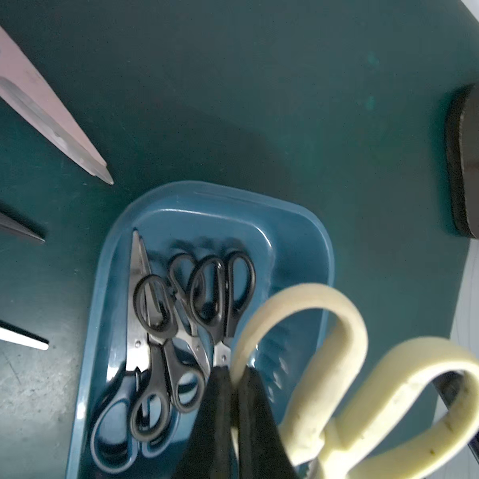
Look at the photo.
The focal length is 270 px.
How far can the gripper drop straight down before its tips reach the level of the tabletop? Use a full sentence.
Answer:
The fingertips are 13.1 centimetres off the tabletop.
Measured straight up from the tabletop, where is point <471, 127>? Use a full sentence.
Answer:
Relative to the tabletop, the height of point <471, 127> is 1.9 centimetres.
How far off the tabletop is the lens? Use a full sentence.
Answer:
The lens's height over the tabletop is 20.9 centimetres.
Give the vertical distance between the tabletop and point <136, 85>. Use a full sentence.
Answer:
Point <136, 85> is 0.0 centimetres above the tabletop.
